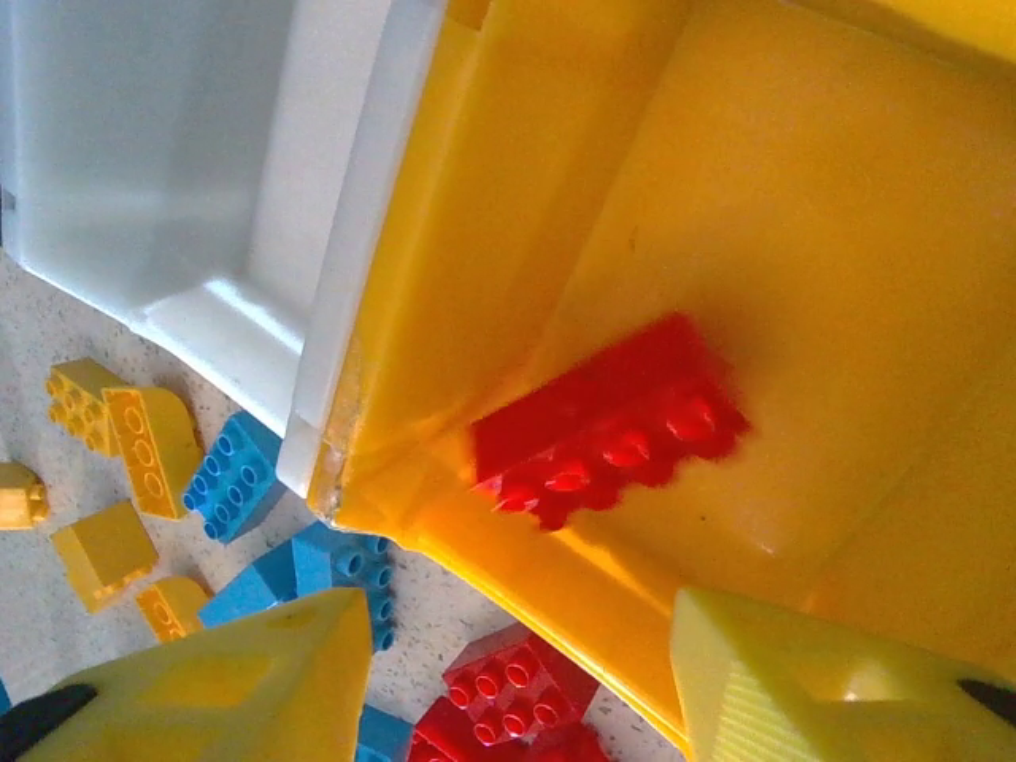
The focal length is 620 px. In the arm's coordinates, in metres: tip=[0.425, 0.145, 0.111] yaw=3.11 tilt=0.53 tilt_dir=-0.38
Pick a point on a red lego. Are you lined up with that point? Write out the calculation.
Red lego: at (646, 405)
Going straight down, the gripper lands at: (643, 471)
Error right in the picture ≈ 0.001 m
Error up in the picture ≈ 0.017 m
Picture right, in the arm's axes = (cos(yaw), sin(yaw)) = (cos(3.11), sin(3.11)) = (-1.000, 0.032)
Picture up, in the arm's axes = (-sin(yaw), cos(yaw)) = (-0.032, -1.000)
Move = error right · picture right + error up · picture up = 0.001 · (-1.000, 0.032) + 0.017 · (-0.032, -1.000) = (-0.002, -0.017) m
Target = tip + move = (0.425, 0.145) + (-0.002, -0.017) = (0.423, 0.128) m
Distance to move = √((-0.002)² + (-0.017)²) = 0.017 m
Lined up (within 0.02 m)? 0.017 < 0.02, so yes
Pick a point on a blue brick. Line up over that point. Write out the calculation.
Blue brick: at (234, 491)
Going straight down, the gripper lands at: (643, 471)
Error right in the picture ≈ -0.179 m
Error up in the picture ≈ -0.055 m
Picture right, in the arm's axes = (cos(yaw), sin(yaw)) = (cos(3.11), sin(3.11)) = (-1.000, 0.032)
Picture up, in the arm's axes = (-sin(yaw), cos(yaw)) = (-0.032, -1.000)
Move = error right · picture right + error up · picture up = -0.179 · (-1.000, 0.032) + (-0.055) · (-0.032, -1.000) = (0.181, 0.049) m
Target = tip + move = (0.425, 0.145) + (0.181, 0.049) = (0.606, 0.194) m
Distance to move = √(0.181² + 0.049²) = 0.188 m
Lined up to begin with (within 0.02 m)? 0.188 ≥ 0.02, so no
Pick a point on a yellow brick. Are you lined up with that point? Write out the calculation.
Yellow brick: at (107, 551)
Going straight down, the gripper lands at: (643, 471)
Error right in the picture ≈ -0.294 m
Error up in the picture ≈ -0.117 m
Picture right, in the arm's axes = (cos(yaw), sin(yaw)) = (cos(3.11), sin(3.11)) = (-1.000, 0.032)
Picture up, in the arm's axes = (-sin(yaw), cos(yaw)) = (-0.032, -1.000)
Move = error right · picture right + error up · picture up = -0.294 · (-1.000, 0.032) + (-0.117) · (-0.032, -1.000) = (0.298, 0.108) m
Target = tip + move = (0.425, 0.145) + (0.298, 0.108) = (0.723, 0.253) m
Distance to move = √(0.298² + 0.108²) = 0.317 m
Lined up (within 0.02 m)? 0.317 ≥ 0.02, so no
